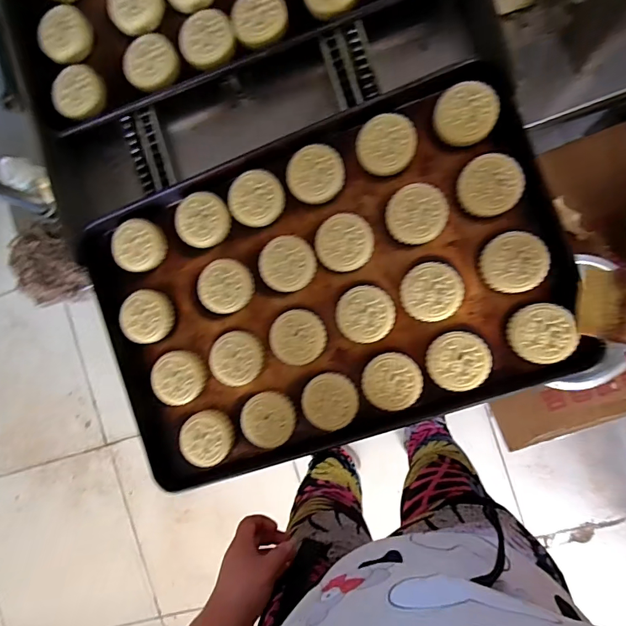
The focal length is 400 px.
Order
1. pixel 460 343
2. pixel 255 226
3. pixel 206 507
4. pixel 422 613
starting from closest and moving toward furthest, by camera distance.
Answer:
pixel 422 613 < pixel 460 343 < pixel 255 226 < pixel 206 507

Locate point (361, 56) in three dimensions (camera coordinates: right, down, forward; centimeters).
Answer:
(6.5, -34.2, 53.5)

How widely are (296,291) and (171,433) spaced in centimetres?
26.5

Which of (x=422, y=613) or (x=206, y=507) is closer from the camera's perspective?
(x=422, y=613)

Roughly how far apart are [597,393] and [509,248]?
0.305 metres

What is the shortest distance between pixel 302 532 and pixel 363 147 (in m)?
0.602

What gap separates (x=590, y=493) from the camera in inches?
44.68

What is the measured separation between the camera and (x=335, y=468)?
1008 mm

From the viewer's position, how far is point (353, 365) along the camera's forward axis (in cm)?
53.6

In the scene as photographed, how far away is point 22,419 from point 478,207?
5.170ft

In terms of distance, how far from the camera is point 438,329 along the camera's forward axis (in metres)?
0.505

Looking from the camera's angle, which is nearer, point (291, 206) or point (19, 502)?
point (291, 206)

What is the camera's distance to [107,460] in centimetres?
132.7

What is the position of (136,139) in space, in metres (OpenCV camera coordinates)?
(-0.260, -0.255, 0.589)

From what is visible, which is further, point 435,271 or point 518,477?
point 518,477

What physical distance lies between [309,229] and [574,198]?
1.469 feet

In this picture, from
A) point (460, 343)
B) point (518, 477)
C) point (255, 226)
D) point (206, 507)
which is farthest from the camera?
point (206, 507)

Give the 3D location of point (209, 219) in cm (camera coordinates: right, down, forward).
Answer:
(-13.9, -12.6, 54.0)

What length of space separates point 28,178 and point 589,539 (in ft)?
5.110

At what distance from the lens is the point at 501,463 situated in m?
1.177

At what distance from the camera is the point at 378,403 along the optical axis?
0.502 metres

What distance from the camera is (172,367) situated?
0.552 m

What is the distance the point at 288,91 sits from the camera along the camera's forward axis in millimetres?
604
